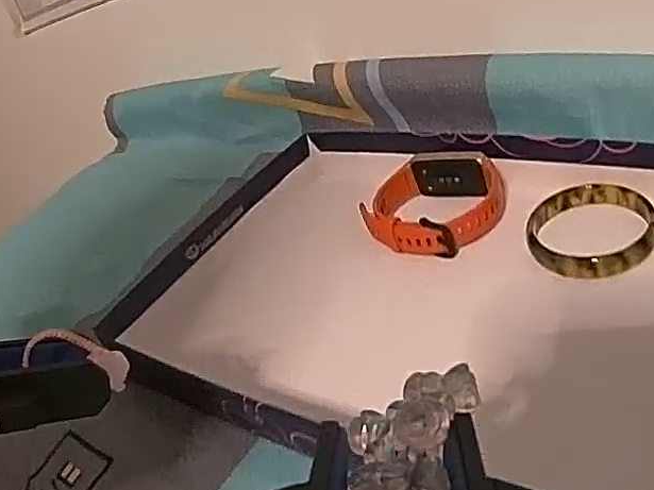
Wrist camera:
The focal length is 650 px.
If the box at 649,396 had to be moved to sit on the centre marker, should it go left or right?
left
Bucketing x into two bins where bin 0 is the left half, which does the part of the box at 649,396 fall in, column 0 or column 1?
column 1
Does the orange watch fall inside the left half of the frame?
no
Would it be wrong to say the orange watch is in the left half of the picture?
yes
